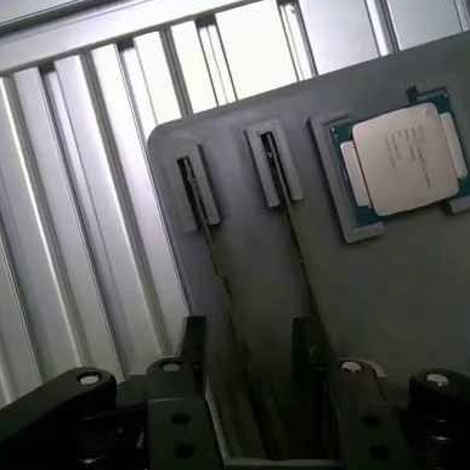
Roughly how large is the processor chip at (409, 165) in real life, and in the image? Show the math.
Actual span ≈ 4.1 cm
Edges: (393, 112), (421, 205)
Span in the image = √((421 - 393)² + (205 - 112)²) = 97 px
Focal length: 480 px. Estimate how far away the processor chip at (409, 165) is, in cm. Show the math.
Depth = focal length × actual span / span in the image = 480 × 4.1 / 97 = 20.3 cm
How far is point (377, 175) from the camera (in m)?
0.20
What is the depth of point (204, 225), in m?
0.20
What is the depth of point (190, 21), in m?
0.23
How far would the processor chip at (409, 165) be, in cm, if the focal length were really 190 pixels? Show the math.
Depth = focal length × actual span / span in the image = 190 × 4.1 / 97 = 8.0 cm
